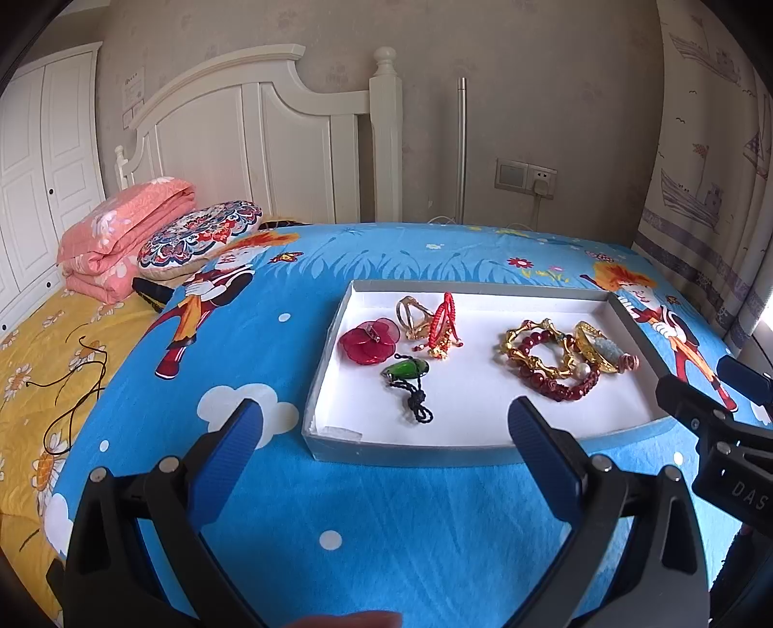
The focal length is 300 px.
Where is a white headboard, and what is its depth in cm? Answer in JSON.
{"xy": [271, 145], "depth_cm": 77.7}
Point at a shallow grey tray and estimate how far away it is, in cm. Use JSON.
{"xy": [406, 454], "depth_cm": 15.4}
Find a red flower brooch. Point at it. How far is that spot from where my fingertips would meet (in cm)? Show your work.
Where the fingertips would meet: at (384, 396), depth ≈ 13.1 cm
Red flower brooch: at (368, 340), depth ≈ 22.8 cm
Ahead = object depth - fingertip depth = 22.8 - 13.1 = 9.7 cm
Right of the fingertips ≈ -1.2 cm
Down from the fingertips ≈ -1.8 cm
Distance = √(ahead² + right² + down²) = √(9.7² + (-1.2)² + (-1.8)²) = 9.9 cm
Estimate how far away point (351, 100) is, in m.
0.64
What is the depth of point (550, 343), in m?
0.25
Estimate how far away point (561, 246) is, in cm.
44.7
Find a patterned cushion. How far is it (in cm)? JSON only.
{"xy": [198, 237], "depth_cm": 56.7}
